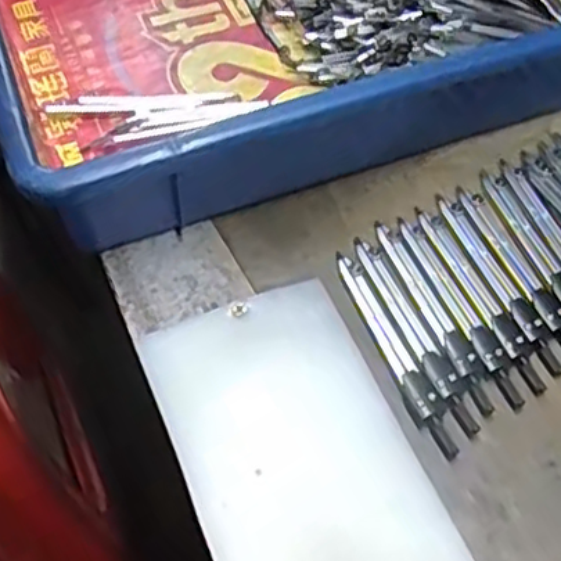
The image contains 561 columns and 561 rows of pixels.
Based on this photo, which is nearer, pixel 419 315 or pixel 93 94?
pixel 419 315

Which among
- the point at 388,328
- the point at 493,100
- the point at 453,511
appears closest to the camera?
the point at 453,511

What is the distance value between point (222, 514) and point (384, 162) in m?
0.21

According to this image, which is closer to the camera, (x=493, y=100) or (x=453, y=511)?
(x=453, y=511)

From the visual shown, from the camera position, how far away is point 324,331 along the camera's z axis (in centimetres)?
39.0

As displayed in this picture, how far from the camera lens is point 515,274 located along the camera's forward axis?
40.8 cm

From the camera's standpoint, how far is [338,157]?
1.409ft

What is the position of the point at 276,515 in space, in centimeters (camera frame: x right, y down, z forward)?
(-0.1, 9.6, 34.6)

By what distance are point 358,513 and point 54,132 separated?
0.872 ft

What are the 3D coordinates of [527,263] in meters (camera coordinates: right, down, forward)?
(0.127, -0.008, 0.413)

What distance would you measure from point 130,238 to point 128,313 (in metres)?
0.04

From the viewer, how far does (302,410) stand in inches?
14.45

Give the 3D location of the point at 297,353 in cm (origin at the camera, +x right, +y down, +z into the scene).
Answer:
(0.8, 3.3, 38.1)

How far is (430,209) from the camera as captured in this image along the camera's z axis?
1.422 feet

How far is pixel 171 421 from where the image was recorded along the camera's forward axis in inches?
14.37

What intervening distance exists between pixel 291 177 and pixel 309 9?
12.5 centimetres

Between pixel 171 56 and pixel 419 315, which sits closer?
pixel 419 315

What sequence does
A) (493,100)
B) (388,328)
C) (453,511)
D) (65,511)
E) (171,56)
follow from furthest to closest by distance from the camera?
(65,511)
(171,56)
(493,100)
(388,328)
(453,511)

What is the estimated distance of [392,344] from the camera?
1.268 feet

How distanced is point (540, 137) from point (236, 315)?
210 millimetres

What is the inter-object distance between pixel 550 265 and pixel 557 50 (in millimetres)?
112

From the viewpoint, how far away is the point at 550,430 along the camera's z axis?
37.0cm

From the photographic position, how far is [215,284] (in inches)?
16.31
